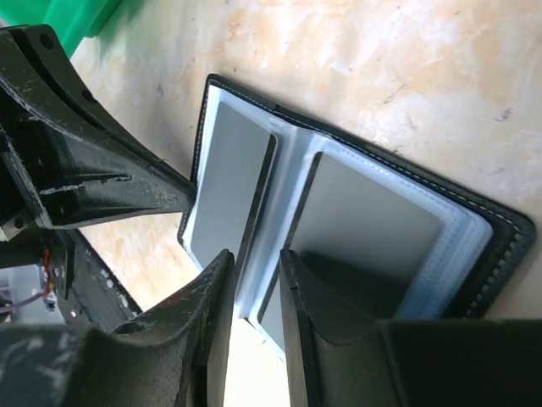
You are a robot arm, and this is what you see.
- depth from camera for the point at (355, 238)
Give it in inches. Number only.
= 5.1
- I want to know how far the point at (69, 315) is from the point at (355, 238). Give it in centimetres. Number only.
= 39.4
